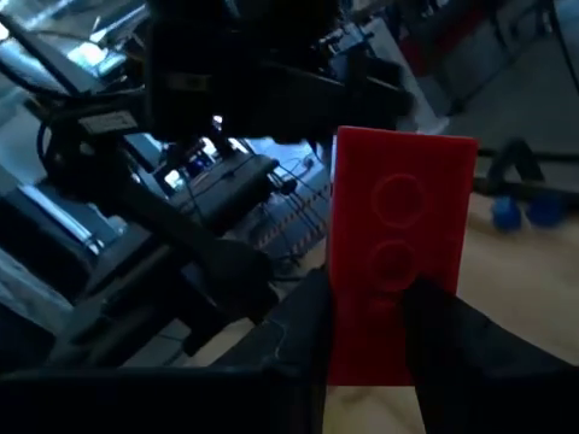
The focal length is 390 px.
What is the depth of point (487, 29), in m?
3.30
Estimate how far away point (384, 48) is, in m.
2.78
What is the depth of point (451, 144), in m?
0.09
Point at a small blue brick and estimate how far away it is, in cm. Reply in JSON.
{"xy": [506, 212], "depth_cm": 49.4}
